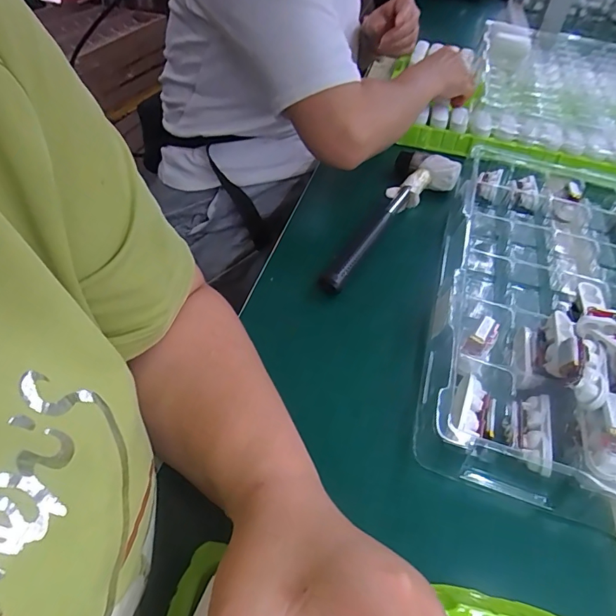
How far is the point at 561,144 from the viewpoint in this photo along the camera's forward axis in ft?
1.874

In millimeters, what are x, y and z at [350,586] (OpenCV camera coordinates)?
(15, 97, 154)

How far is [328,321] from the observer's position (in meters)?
0.406

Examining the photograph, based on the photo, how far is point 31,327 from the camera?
0.559ft

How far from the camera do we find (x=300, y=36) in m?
0.418

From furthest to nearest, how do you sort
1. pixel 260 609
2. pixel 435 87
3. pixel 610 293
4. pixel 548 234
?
pixel 435 87 > pixel 548 234 > pixel 610 293 > pixel 260 609

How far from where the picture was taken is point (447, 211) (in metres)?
0.531

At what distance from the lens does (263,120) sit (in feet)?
1.762

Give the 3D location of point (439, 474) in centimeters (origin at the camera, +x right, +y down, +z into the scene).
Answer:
(8.9, 11.3, 30.3)

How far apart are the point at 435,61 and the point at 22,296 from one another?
23.28 inches

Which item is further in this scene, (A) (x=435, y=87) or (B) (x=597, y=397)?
(A) (x=435, y=87)

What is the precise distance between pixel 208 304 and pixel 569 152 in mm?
518

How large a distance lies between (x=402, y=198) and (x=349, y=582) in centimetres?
42.9

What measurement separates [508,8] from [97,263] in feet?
4.231

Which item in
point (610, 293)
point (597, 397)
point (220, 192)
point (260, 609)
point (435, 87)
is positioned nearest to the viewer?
point (260, 609)

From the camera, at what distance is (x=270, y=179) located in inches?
24.34

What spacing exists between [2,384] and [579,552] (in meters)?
0.346

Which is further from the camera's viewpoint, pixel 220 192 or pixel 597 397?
pixel 220 192

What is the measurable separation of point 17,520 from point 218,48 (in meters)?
0.494

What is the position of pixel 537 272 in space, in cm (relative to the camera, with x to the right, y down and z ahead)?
(21.9, -3.4, 42.5)

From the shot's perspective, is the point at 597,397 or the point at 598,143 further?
the point at 598,143

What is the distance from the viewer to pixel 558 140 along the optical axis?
22.49 inches

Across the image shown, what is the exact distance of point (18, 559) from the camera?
160mm
